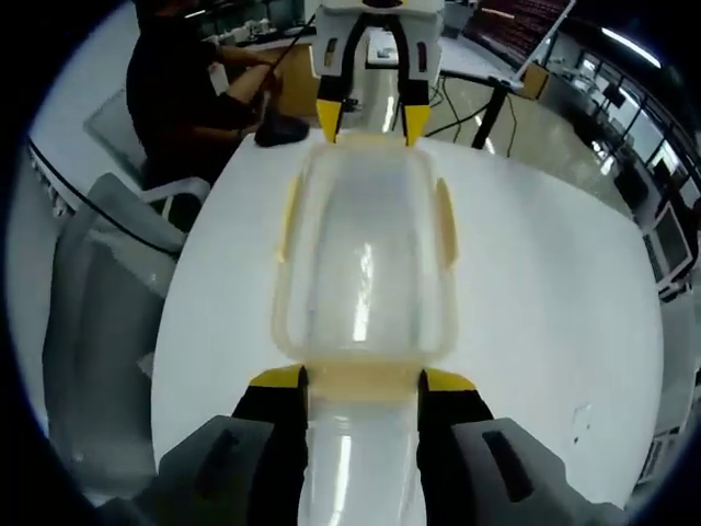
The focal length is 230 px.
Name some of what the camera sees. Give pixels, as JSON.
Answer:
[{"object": "grey chair", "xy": [99, 329]}]

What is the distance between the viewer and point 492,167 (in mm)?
335

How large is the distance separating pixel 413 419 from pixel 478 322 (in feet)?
0.402

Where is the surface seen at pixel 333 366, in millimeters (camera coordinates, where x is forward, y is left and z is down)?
(117, 14, 54)

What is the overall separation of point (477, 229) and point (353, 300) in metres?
0.188

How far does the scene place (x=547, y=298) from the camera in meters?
0.237

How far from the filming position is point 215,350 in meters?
0.207

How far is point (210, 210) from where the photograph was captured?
0.929 ft

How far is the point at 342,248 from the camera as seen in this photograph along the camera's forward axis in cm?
23.9

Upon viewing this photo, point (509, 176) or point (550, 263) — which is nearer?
point (550, 263)

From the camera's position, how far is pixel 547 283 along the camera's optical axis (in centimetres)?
24.6

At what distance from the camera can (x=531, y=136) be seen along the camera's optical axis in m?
1.756

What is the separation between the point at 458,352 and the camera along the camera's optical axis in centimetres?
21.3

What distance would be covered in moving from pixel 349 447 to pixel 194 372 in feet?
0.612

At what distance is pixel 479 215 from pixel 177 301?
416mm

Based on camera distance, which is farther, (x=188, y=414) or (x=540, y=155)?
(x=540, y=155)

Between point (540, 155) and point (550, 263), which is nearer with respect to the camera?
point (550, 263)

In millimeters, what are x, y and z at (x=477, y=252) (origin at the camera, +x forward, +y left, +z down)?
(262, -144, -17)
